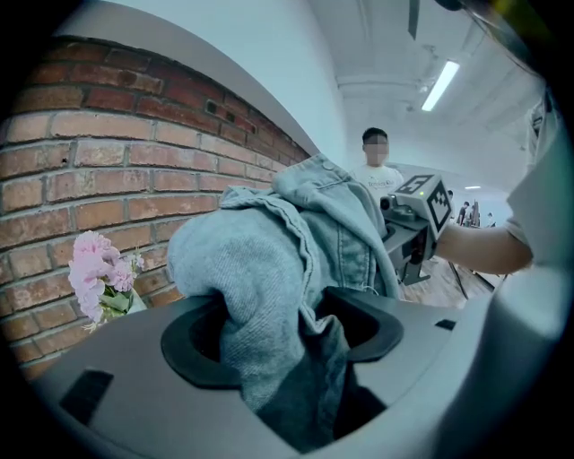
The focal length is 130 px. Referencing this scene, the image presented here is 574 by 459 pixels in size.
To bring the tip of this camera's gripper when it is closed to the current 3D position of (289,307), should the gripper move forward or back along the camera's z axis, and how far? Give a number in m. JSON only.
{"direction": "back", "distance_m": 0.035}

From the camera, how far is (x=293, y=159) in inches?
30.38

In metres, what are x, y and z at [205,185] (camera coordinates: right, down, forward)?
(-0.217, -0.113, 0.339)

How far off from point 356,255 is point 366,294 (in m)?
0.03

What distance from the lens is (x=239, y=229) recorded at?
8.8 cm

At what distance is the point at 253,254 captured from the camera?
0.08 meters

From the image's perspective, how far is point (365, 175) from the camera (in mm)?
844

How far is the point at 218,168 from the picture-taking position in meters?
0.36

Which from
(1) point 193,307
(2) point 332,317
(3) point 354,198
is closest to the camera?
(1) point 193,307

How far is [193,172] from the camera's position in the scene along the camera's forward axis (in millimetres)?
300

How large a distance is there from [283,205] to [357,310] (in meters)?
0.09

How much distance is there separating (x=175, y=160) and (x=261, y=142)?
1.168ft

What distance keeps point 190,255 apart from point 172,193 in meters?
0.29

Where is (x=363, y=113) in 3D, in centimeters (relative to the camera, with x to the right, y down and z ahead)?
(173.6, -244.7, 217.7)

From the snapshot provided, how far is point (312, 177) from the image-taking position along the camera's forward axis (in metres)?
0.12

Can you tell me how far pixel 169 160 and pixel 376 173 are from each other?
3.552 feet

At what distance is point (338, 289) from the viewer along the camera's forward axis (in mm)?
94

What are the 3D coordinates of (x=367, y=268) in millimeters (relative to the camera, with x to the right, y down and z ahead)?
(70, 36, 101)

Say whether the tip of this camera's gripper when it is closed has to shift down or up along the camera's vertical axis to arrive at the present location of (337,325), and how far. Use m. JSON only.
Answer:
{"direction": "down", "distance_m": 0.020}

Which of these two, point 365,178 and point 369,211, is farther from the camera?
point 365,178

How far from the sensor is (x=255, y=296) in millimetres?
74

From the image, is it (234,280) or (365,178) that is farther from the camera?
(365,178)

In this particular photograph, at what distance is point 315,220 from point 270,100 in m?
0.46

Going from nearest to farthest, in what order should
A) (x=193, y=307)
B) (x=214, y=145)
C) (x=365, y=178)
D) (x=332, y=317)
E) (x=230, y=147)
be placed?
1. (x=193, y=307)
2. (x=332, y=317)
3. (x=214, y=145)
4. (x=230, y=147)
5. (x=365, y=178)

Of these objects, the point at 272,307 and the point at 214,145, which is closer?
the point at 272,307

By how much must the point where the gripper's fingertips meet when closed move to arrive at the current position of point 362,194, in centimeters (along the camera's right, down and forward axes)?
(6.9, -8.4, 0.9)

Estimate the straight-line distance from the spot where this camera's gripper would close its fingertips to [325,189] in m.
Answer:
0.09
